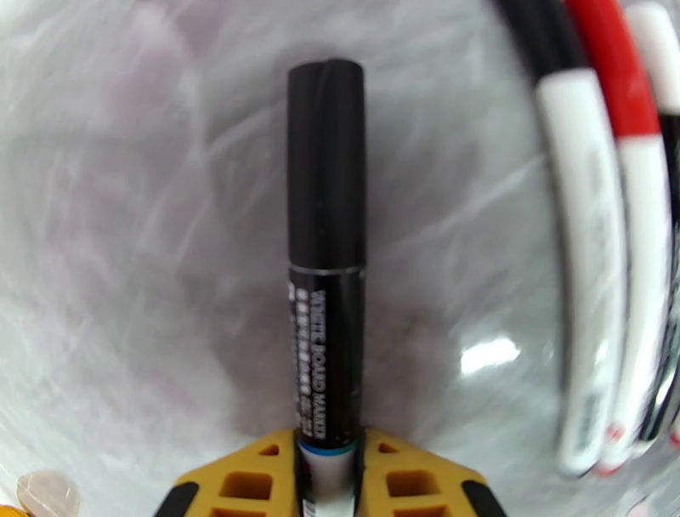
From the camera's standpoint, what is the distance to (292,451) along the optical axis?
77mm

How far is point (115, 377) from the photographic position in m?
0.097

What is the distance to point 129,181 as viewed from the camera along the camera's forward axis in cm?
7.9

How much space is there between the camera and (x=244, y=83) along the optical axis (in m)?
0.070

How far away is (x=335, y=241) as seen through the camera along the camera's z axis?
62mm

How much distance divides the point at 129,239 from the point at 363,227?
0.062m

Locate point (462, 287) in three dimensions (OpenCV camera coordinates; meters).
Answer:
(0.030, 0.004, 0.078)

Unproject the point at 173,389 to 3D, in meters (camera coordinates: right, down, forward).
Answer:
(-0.047, 0.036, 0.095)

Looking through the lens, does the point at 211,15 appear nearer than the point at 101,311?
Yes

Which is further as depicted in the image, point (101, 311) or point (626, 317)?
point (101, 311)

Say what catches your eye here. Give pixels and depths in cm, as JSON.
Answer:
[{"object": "capped black pen", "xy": [326, 339], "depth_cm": 6.7}]

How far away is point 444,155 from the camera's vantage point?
70 millimetres

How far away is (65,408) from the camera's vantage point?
0.108 m

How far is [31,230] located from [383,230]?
0.374ft

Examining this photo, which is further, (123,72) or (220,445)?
(220,445)

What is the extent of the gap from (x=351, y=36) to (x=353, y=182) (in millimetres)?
35

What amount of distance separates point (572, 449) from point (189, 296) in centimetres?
11.7

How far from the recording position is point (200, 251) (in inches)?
3.22
